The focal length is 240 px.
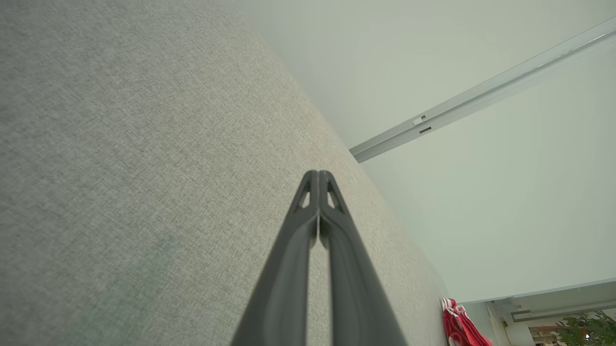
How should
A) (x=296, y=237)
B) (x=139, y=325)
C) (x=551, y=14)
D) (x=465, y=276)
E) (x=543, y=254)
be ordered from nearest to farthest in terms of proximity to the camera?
(x=296, y=237), (x=139, y=325), (x=551, y=14), (x=543, y=254), (x=465, y=276)

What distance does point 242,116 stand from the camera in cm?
23.5

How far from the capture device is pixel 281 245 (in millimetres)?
67

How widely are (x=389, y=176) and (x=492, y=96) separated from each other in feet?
1.225

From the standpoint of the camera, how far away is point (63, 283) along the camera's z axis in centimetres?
10.2

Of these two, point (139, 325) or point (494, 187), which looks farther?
point (494, 187)

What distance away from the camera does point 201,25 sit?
247 mm

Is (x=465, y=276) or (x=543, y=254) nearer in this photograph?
(x=543, y=254)

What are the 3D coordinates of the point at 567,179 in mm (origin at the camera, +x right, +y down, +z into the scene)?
(825, 44, 703)

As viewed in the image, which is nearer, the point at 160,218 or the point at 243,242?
the point at 160,218

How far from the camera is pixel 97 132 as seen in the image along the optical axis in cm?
13.3

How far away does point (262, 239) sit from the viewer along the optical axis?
19.4 cm

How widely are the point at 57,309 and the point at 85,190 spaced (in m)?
0.057

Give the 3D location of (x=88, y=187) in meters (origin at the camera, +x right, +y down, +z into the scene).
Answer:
(-0.118, 0.012, 0.121)

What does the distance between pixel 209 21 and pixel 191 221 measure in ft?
0.755

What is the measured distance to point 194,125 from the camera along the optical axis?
18.6 centimetres

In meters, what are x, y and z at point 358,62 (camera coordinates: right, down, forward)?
(0.136, -0.280, 0.631)

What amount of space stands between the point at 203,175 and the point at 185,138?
0.031m

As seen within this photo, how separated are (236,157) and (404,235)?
0.432m

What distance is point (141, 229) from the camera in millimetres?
133

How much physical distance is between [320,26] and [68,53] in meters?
0.576

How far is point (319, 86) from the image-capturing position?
0.691 meters

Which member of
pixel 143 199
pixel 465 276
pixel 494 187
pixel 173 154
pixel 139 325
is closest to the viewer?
pixel 139 325
